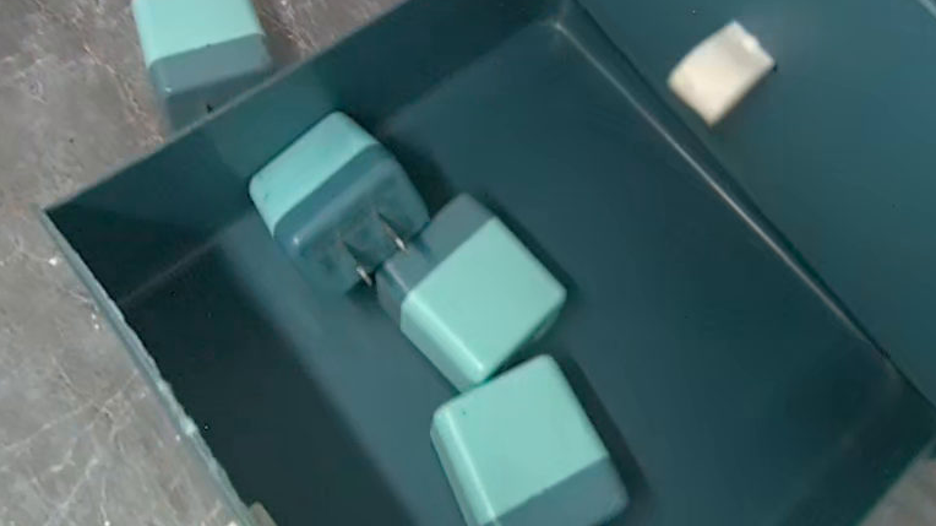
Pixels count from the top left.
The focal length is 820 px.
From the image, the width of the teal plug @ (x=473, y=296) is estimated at 44 mm.
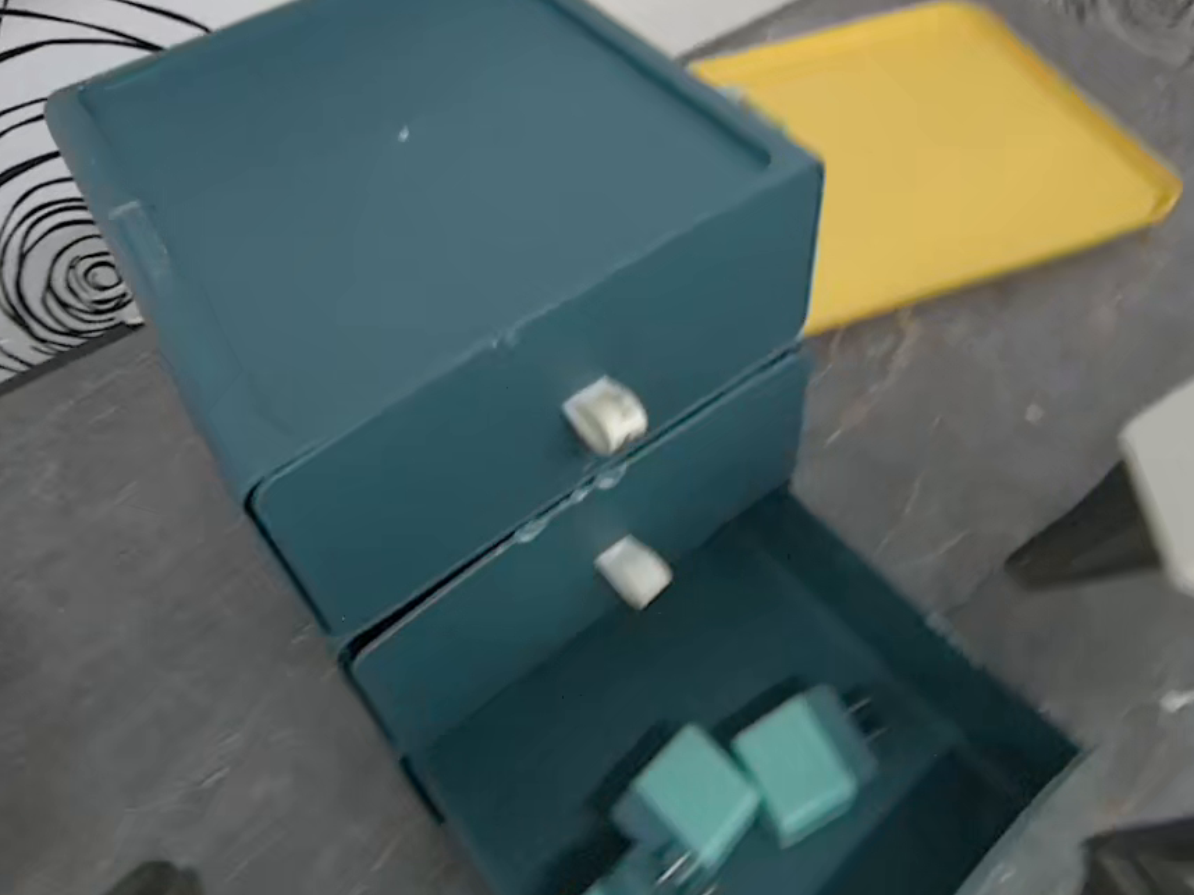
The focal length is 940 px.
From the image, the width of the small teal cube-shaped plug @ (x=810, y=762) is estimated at 46 mm.
